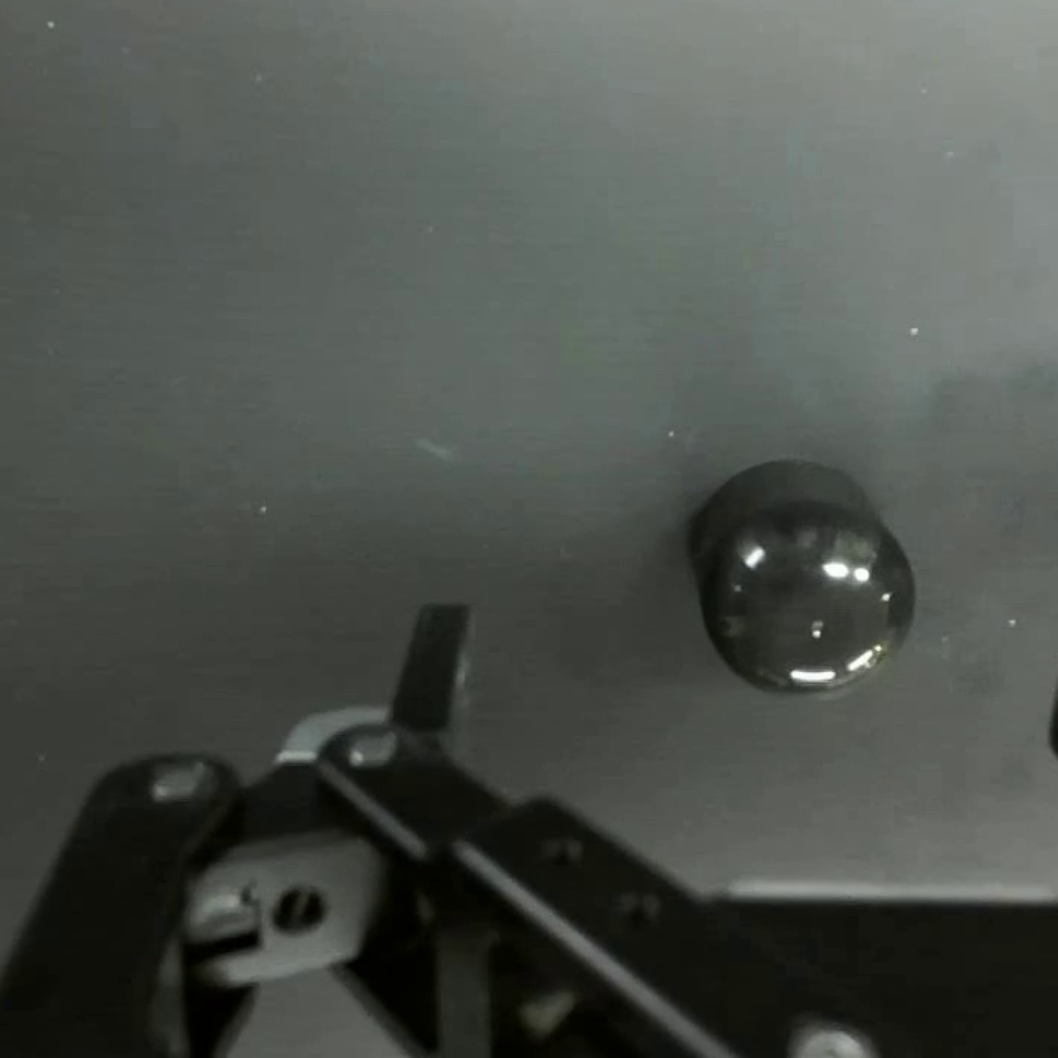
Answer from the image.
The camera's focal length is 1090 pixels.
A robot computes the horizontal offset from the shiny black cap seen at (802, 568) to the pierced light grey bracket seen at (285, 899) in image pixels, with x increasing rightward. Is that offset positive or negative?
negative
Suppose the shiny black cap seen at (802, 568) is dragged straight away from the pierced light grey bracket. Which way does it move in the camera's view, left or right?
right
